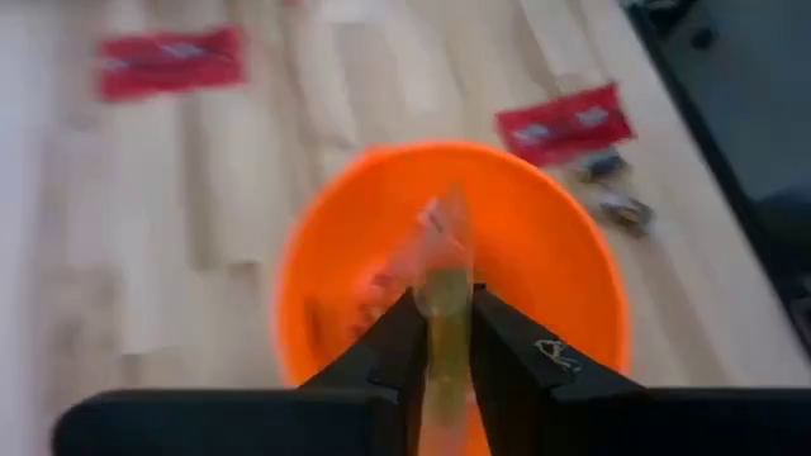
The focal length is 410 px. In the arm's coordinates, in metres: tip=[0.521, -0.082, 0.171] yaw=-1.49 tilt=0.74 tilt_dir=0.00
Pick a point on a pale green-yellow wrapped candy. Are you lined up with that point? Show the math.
Pale green-yellow wrapped candy: at (442, 265)
Spot straight below the gripper: (447, 303)
Gap right in the image ≈ -0.003 m
Gap up in the image ≈ 0.006 m
Image right, in the arm's axes = (cos(yaw), sin(yaw)) = (cos(-1.49), sin(-1.49)) = (0.081, -0.997)
Image up, in the arm's axes = (-sin(yaw), cos(yaw)) = (0.997, 0.081)
Move = gap right × image right + gap up × image up = -0.003 × (0.081, -0.997) + 0.006 × (0.997, 0.081) = (0.006, 0.003) m
New position = tip + move = (0.521, -0.082) + (0.006, 0.003) = (0.527, -0.079) m
Distance to move = √(0.006² + 0.003²) = 0.007 m
Lined up (within 0.02 m)? 0.007 < 0.02, so yes
